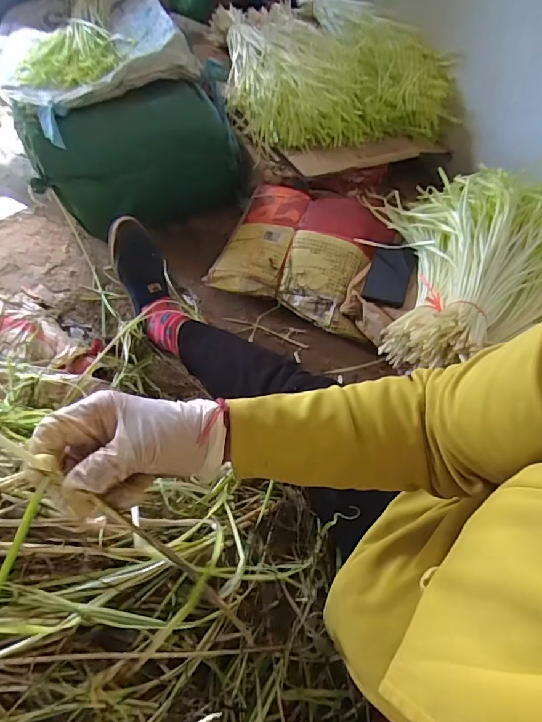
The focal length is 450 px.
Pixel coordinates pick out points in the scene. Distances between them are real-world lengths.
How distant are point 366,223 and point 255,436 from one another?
740 mm

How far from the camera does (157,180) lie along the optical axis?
1.012 m

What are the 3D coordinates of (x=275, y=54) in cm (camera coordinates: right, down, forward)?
(1.0, -71.3, 117.2)

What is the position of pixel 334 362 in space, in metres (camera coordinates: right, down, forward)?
(0.124, 0.007, 0.883)

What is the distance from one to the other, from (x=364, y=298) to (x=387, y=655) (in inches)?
23.59

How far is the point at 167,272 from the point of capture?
0.993 metres

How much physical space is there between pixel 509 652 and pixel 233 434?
0.216 meters

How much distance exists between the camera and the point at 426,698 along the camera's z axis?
20.0 cm

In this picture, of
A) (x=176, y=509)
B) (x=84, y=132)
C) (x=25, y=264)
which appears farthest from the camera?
(x=25, y=264)

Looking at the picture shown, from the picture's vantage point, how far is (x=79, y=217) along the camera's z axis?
0.992m

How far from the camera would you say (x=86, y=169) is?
0.912 meters

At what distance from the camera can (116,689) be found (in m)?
0.403

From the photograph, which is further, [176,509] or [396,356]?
[396,356]

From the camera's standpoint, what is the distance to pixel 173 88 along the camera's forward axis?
36.39 inches

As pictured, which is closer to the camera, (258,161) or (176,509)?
(176,509)

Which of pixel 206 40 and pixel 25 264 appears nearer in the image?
pixel 25 264

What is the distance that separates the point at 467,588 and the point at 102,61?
1.094m

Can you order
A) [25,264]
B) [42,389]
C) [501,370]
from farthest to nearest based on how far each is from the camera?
[25,264] > [42,389] > [501,370]

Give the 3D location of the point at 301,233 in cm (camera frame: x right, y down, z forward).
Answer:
(6.1, -24.7, 94.1)

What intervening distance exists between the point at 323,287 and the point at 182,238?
0.399 metres

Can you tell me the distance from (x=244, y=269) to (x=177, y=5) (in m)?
1.119

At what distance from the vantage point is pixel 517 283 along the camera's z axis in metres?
0.742

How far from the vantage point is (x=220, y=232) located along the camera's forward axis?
1.136 metres
